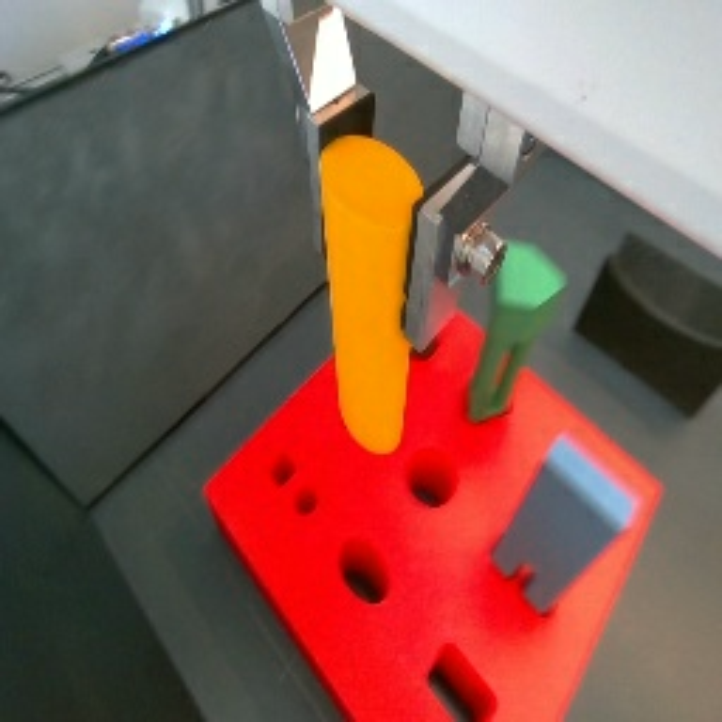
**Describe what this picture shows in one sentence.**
A metal gripper holds an orange peg above a red block with holes, where a green peg and a blue-grey peg are already standing.

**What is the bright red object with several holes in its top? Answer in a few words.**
A peg board

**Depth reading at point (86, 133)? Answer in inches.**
13.3

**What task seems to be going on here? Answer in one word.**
Insertion

